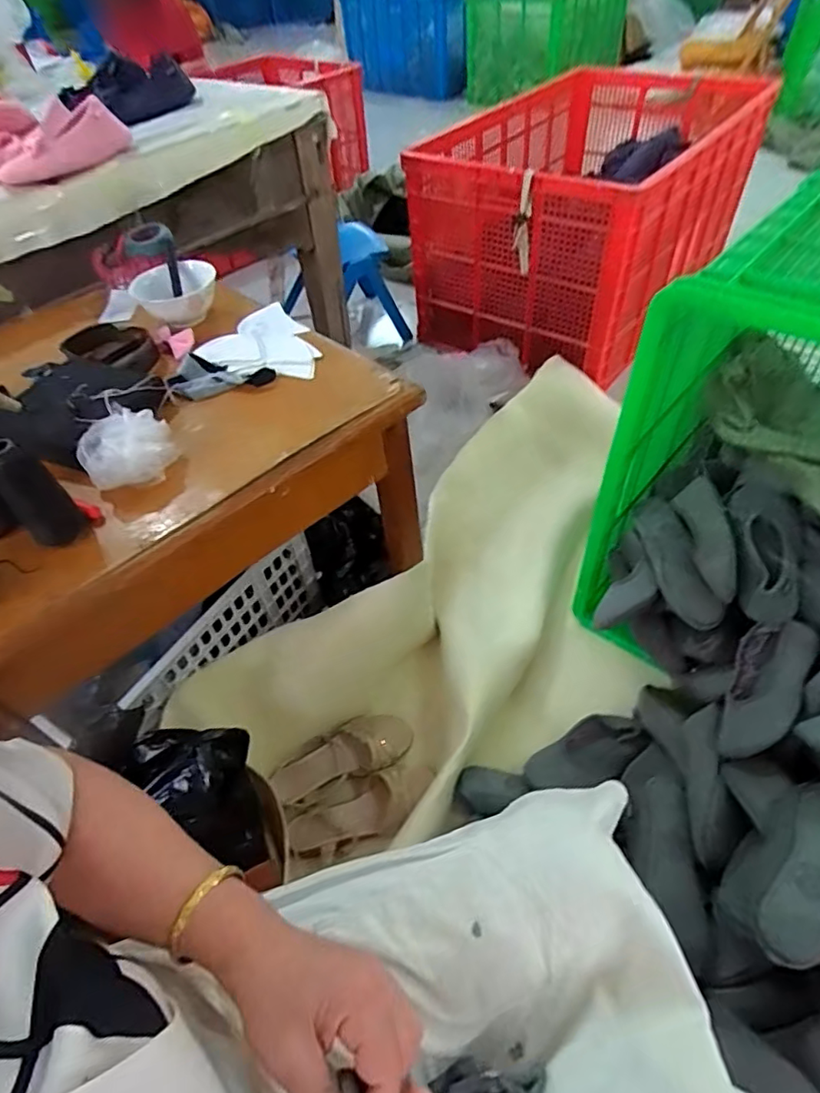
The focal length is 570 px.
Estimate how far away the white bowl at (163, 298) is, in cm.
84.1
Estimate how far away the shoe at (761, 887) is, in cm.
64.7
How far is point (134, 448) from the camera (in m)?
0.593
